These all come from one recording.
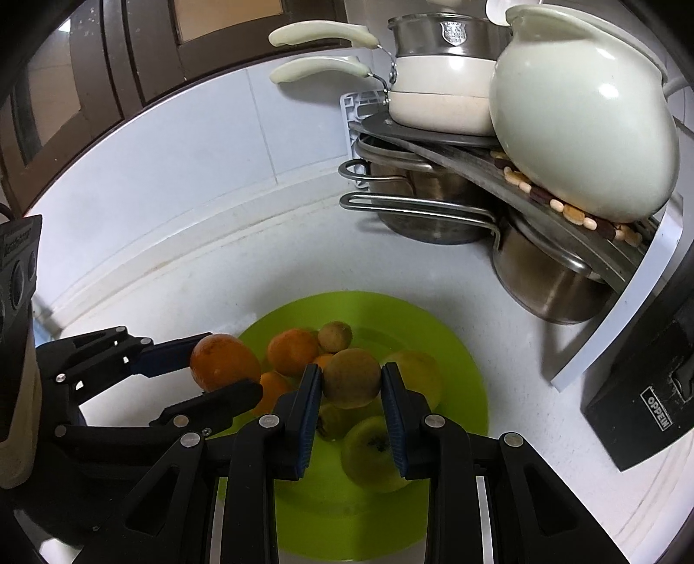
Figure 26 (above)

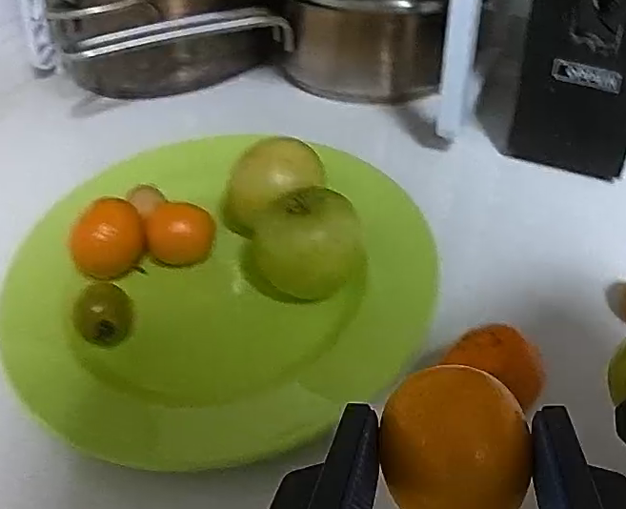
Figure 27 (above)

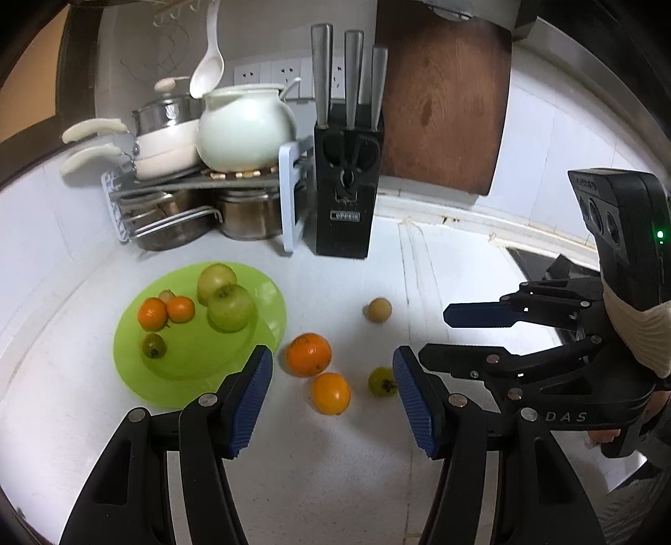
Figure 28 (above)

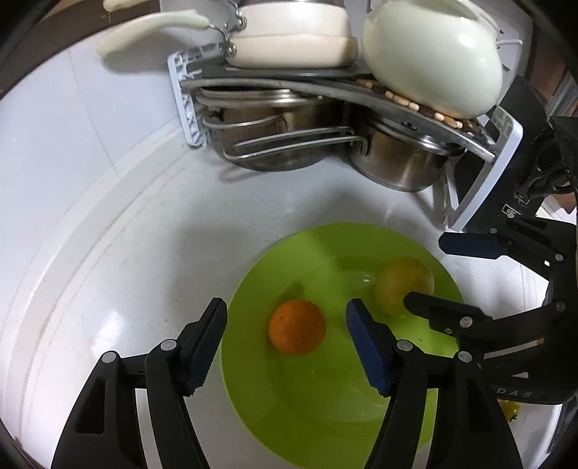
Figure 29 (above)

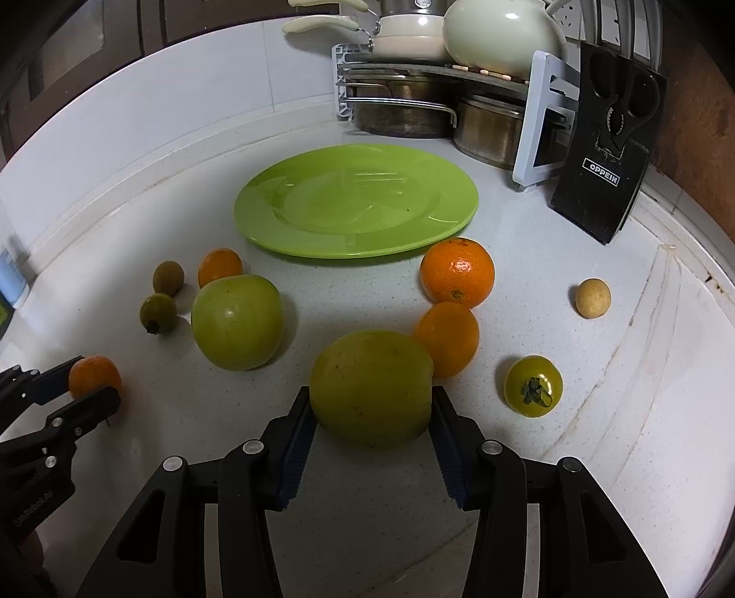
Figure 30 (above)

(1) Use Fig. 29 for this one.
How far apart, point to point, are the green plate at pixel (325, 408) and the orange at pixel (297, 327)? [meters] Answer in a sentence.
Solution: It's about 0.072 m.
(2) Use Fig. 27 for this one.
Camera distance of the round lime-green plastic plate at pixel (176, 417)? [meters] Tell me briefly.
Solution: 0.220 m, roughly.
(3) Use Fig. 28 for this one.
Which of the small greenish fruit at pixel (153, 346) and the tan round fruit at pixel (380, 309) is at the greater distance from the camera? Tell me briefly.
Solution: Probably the tan round fruit.
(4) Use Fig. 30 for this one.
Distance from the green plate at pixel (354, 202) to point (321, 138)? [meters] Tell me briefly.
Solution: Somewhere around 0.250 m.
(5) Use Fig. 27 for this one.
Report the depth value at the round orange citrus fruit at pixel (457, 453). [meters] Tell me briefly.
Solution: Approximately 0.102 m.
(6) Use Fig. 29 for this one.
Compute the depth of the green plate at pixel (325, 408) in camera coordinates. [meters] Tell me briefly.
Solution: Maybe 0.131 m.
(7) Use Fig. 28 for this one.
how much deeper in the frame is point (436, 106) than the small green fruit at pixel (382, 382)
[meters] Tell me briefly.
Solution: About 0.146 m further away.
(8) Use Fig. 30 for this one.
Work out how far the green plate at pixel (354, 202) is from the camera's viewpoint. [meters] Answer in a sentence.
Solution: It's about 0.242 m away.
